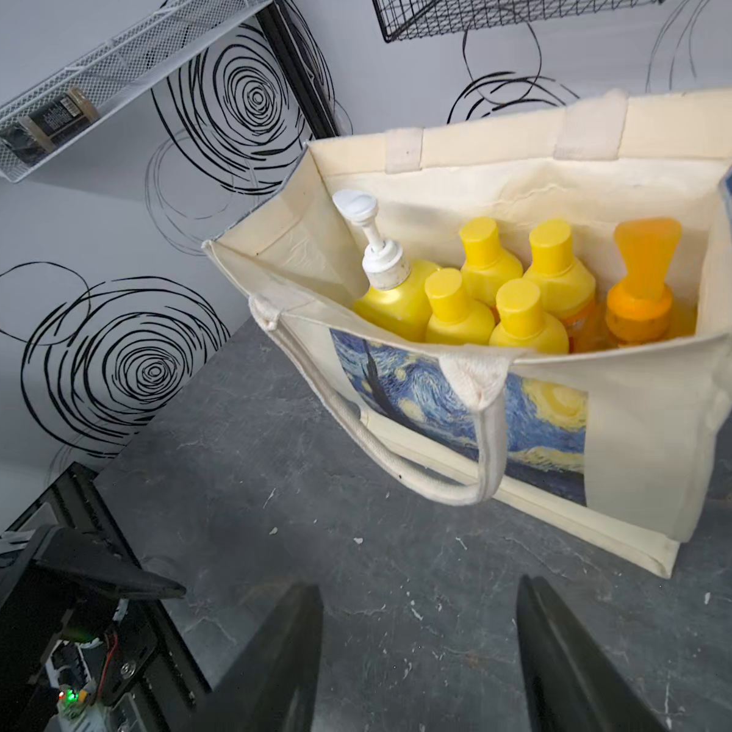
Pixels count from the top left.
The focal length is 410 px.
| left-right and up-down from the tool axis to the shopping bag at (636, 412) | Right 11.2 cm / down 2.8 cm. |
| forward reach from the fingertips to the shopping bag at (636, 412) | 11.9 cm. |
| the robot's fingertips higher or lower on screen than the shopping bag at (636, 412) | Lower. |
